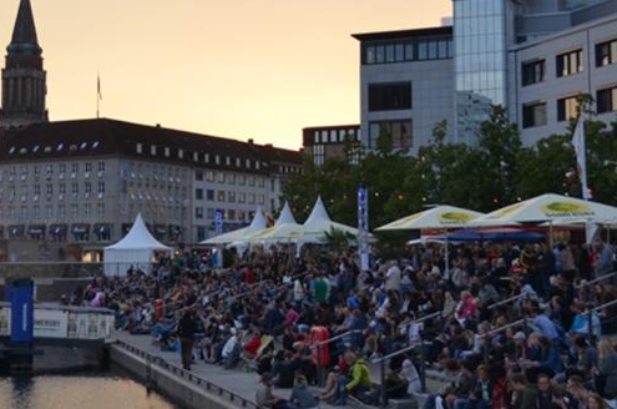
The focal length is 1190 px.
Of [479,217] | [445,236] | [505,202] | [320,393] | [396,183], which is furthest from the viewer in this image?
[396,183]

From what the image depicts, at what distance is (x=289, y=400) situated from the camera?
2506cm

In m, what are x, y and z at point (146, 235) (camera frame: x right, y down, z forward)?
(-10.40, 1.95, 76.26)

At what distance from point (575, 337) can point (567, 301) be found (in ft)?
12.6

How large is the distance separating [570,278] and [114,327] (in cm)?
2661

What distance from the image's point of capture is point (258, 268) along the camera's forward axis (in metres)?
51.7

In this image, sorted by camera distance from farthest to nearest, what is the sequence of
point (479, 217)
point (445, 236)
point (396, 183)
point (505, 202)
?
point (396, 183) → point (505, 202) → point (445, 236) → point (479, 217)

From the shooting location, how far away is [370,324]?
29.3 metres

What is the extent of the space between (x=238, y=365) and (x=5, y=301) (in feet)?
136

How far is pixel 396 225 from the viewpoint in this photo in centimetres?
3427

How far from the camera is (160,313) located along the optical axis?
50.5m

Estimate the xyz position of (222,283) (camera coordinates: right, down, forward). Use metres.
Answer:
(-3.73, 3.41, 51.63)

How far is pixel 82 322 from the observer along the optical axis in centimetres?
4557

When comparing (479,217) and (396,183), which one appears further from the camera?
(396,183)

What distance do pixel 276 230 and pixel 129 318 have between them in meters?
7.92

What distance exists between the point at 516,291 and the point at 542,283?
84cm

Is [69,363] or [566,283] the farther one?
[69,363]

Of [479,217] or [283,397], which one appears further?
[479,217]

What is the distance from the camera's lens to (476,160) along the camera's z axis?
196 ft

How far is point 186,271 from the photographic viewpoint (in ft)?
202

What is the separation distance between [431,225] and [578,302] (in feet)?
28.6

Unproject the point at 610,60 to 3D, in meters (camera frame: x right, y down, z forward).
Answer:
(19.79, -9.45, 77.88)

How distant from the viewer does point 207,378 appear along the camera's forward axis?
33.1 meters
